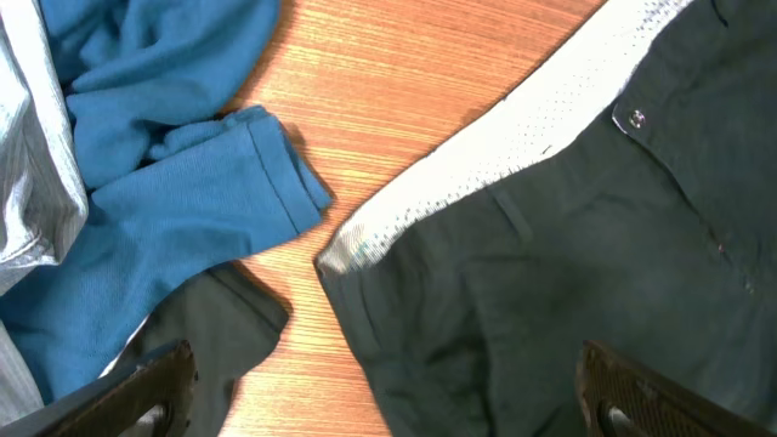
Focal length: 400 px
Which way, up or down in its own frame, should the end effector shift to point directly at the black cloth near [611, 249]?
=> down
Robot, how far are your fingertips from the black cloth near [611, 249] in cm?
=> 27.5
